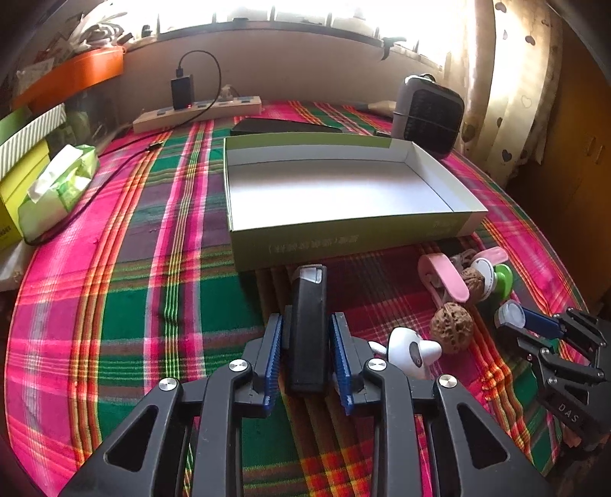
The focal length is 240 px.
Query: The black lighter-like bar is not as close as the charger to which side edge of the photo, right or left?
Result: left
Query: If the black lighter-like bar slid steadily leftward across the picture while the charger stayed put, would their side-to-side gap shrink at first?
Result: yes
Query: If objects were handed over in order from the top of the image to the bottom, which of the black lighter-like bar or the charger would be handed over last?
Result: the black lighter-like bar
